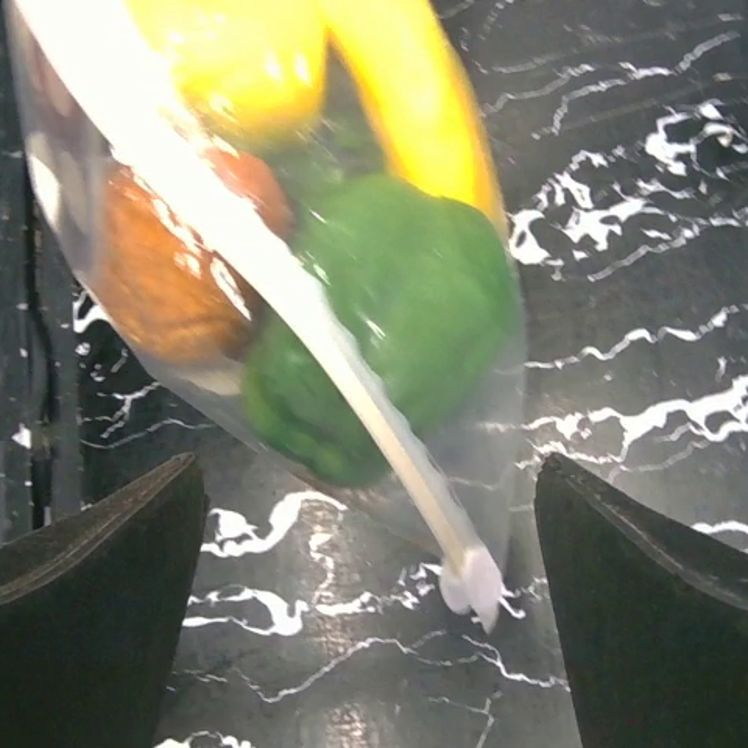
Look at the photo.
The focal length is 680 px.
1. To group a napkin with the bag seen at (217, 97), which side of the photo, left or right, should it be placed on?
left
2. Always grabbing the leftmost remaining item in view, which of the green pepper seen at (401, 248) or the yellow lemon seen at (240, 45) gets picked second?
the green pepper
3. Sliding the green pepper seen at (401, 248) toward the yellow lemon seen at (240, 45)? Push it left or right, as the camera sees it?
left
4. If the bag seen at (217, 97) were nudged toward the picture's centre line, which way would it travel, right or left?
right
